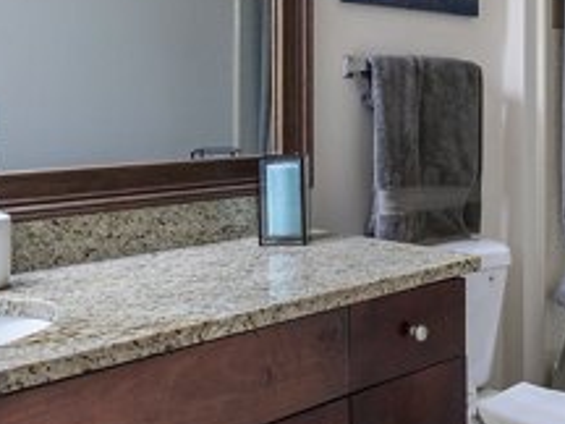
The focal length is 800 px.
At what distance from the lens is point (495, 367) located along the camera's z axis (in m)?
2.28

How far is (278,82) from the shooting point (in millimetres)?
1773

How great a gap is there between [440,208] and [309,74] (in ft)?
1.57

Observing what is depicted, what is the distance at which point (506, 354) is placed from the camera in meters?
2.32

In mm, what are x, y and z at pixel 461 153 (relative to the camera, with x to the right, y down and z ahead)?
(459, -149, 1996)

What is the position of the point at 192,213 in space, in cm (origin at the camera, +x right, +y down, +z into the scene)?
(-17, 0, 169)

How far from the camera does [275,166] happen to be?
1667 mm

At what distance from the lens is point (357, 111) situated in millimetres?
1949

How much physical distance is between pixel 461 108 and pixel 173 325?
3.80ft

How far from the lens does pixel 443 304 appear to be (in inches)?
55.9

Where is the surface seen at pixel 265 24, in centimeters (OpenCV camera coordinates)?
(-3, -41, 176)

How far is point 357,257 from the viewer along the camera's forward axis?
59.5 inches

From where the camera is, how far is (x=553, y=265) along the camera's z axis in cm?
238

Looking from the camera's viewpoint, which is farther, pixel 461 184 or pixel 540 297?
pixel 540 297

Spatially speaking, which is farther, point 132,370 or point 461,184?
point 461,184

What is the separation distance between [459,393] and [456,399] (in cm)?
1

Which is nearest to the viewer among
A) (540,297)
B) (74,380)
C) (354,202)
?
(74,380)

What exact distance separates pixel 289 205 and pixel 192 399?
0.64m

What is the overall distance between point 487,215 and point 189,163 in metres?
0.98

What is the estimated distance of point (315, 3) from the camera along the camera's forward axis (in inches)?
72.3

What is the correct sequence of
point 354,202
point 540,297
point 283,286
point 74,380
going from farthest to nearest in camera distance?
1. point 540,297
2. point 354,202
3. point 283,286
4. point 74,380

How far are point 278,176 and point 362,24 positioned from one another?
20.1 inches
